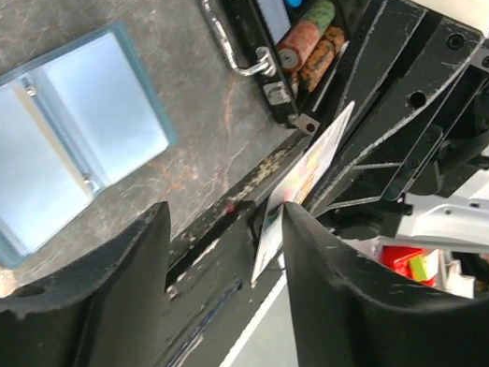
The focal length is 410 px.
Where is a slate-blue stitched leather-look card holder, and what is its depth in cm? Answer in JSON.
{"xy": [21, 149], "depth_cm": 25.2}
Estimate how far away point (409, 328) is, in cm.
4.6
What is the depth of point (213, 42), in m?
0.426
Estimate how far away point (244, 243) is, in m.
0.455
